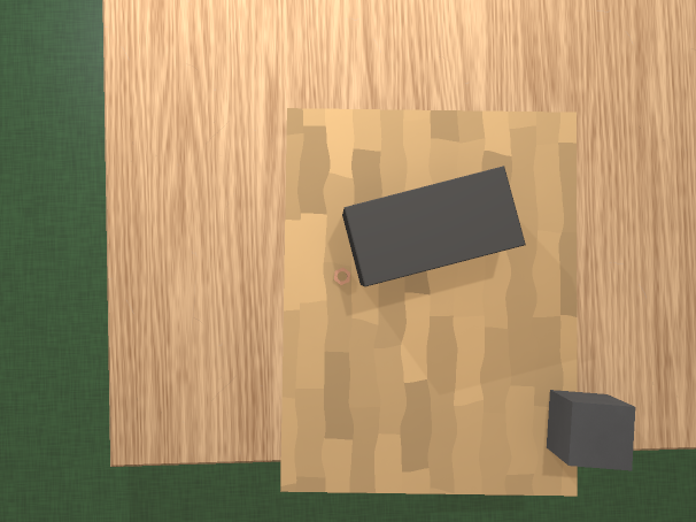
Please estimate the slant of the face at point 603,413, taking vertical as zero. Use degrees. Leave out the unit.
90

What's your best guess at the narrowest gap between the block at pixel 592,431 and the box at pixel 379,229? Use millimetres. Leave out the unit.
123

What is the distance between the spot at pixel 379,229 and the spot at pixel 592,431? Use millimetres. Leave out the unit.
221

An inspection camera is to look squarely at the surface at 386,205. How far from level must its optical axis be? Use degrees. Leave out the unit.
90

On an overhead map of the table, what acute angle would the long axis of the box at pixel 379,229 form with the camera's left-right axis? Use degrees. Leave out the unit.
15

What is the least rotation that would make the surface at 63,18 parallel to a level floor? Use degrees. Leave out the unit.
0

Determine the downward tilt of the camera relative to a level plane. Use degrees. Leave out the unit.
88

